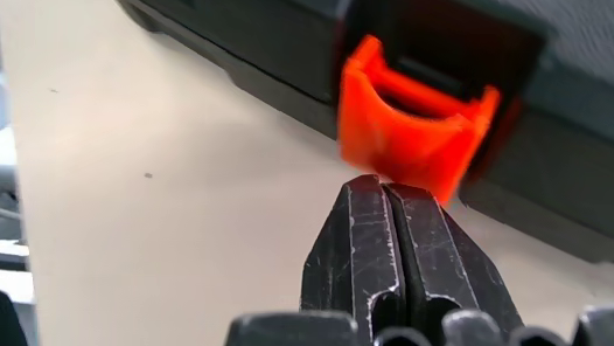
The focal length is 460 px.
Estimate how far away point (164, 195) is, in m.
0.135
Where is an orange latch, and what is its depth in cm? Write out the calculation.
Position in the image: (416, 130)
Edges: (339, 92), (477, 149)
Size in the image = √((477 − 339)² + (149 − 92)²) = 149 px
Physical size ≈ 2.9 cm
Depth = focal length × physical size / size in the image = 460 × 2.9 / 149 = 9.0 cm
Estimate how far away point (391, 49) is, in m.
0.096
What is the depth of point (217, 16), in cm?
11.1
